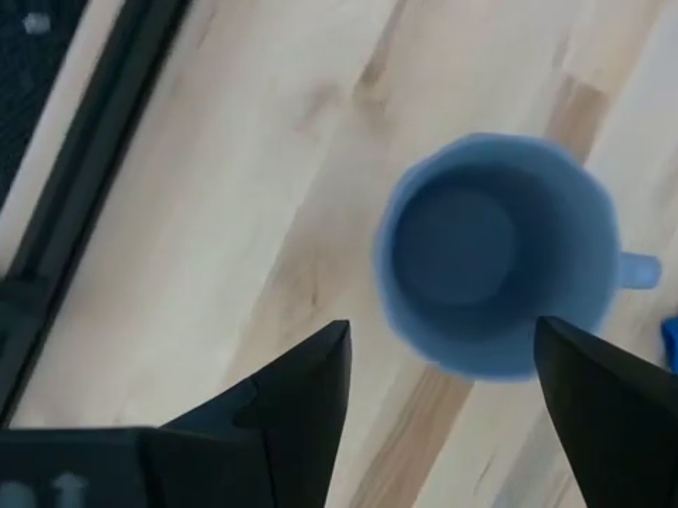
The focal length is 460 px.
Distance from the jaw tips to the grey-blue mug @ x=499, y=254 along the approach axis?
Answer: In the pointing direction, the distance still to close between the jaws and the grey-blue mug @ x=499, y=254 is 14.5 cm.
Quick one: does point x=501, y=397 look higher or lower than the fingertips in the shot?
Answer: In the shot, point x=501, y=397 appears lower than the fingertips.
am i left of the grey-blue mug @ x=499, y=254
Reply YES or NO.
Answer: YES
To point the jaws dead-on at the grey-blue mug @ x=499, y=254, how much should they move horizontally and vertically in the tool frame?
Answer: To line the gripper up with the grey-blue mug @ x=499, y=254 in its own frame, it should move 4.5 cm right and 3.0 cm down.
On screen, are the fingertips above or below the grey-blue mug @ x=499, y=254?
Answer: In the image, the fingertips are below the grey-blue mug @ x=499, y=254.
